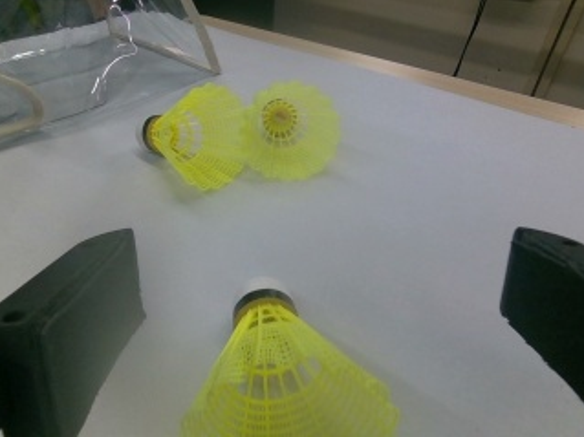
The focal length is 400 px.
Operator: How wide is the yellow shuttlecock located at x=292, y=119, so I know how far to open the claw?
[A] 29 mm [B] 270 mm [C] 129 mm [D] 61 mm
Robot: D
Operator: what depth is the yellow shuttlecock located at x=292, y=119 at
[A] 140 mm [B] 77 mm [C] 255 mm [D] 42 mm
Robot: C
